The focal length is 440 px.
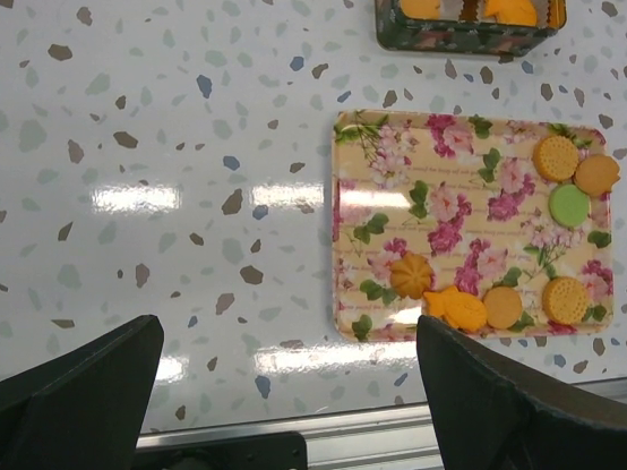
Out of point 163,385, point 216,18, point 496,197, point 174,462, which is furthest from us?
point 496,197

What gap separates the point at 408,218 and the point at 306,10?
8.65 inches

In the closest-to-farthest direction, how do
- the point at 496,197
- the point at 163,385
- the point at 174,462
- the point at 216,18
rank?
the point at 174,462 < the point at 163,385 < the point at 216,18 < the point at 496,197

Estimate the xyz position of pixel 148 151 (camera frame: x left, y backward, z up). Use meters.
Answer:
(0.144, -0.386, 0.073)

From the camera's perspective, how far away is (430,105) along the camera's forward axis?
442 millimetres

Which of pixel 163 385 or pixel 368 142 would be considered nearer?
pixel 163 385

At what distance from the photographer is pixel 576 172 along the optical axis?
17.71 inches

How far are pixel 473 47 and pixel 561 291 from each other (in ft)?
0.85

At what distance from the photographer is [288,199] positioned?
40.6cm

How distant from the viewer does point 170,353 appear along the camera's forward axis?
375mm

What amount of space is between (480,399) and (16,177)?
0.40 meters

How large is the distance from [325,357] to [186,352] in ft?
0.41

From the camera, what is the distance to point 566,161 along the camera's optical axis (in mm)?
449

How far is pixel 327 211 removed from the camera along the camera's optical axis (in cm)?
41.3

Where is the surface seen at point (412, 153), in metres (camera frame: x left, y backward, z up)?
(-0.096, -0.429, 0.078)

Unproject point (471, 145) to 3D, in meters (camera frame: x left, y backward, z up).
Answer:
(-0.157, -0.443, 0.089)

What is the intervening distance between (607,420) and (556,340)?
445mm

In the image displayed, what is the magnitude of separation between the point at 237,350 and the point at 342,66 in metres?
0.28

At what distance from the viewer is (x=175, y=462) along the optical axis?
34.2cm

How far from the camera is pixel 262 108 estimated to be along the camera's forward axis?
409 millimetres

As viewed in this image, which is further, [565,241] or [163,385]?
[565,241]

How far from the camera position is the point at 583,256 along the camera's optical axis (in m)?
0.46

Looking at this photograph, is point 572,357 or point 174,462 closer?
point 174,462
